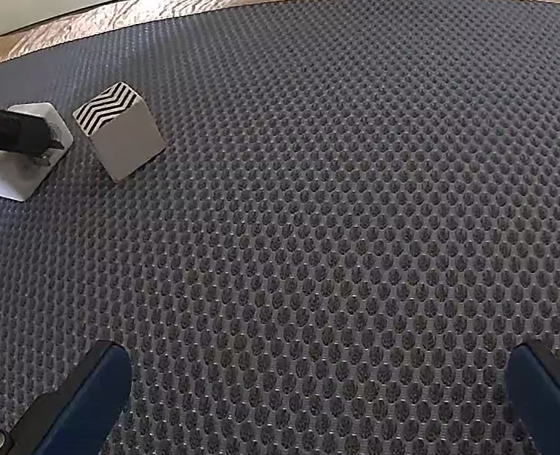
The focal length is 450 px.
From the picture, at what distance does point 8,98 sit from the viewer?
1.222 ft

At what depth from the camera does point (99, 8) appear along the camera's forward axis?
0.431m

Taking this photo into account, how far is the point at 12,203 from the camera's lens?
252 millimetres

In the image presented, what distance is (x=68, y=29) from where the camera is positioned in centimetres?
43.1

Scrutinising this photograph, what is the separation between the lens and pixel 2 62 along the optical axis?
434 millimetres

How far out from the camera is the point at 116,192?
0.798 ft

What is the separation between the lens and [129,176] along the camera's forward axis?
0.821 feet
